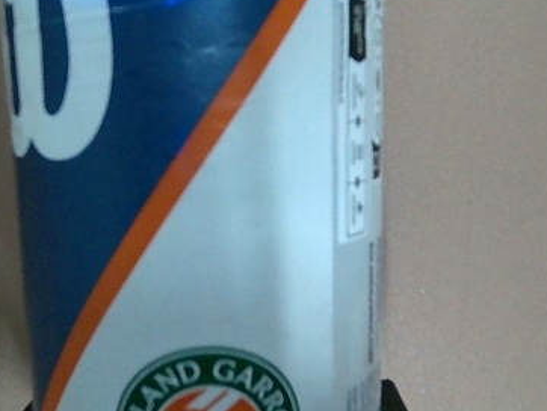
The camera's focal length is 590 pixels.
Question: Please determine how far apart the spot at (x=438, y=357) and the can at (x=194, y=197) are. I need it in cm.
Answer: ~11.8 centimeters.

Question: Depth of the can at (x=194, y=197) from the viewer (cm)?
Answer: ~9.8 centimeters.

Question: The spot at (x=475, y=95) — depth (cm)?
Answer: ~17.3 centimeters.

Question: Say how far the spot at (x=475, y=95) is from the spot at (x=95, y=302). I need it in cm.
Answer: ~12.5 centimeters.

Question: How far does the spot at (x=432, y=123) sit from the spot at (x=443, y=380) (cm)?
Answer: ~8.0 centimeters.

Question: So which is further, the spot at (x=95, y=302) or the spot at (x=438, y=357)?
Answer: The spot at (x=438, y=357).

